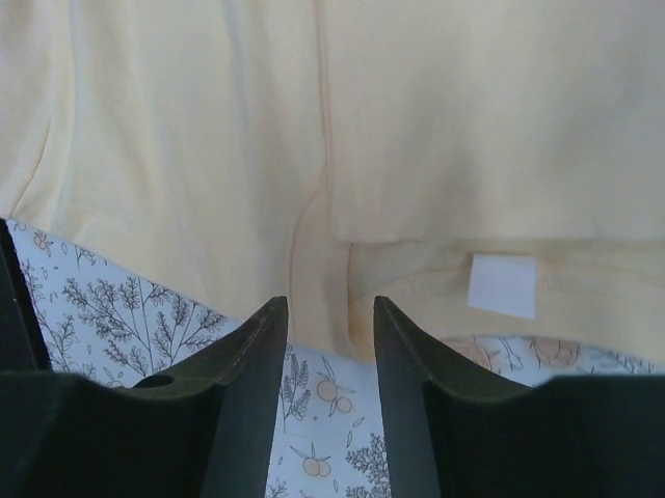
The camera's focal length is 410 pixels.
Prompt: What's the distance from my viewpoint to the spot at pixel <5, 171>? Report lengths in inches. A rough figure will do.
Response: The estimated depth of the spot at pixel <5, 171> from the camera is 8 in.

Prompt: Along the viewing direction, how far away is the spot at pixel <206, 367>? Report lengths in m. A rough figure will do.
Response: The camera sees the spot at pixel <206, 367> at a depth of 0.08 m.

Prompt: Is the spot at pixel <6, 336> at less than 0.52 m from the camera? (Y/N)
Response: Y

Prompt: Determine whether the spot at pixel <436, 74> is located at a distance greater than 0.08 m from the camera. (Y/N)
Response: Y

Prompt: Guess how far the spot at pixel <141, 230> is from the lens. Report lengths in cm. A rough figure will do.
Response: Looking through the camera, the spot at pixel <141, 230> is about 21 cm away.

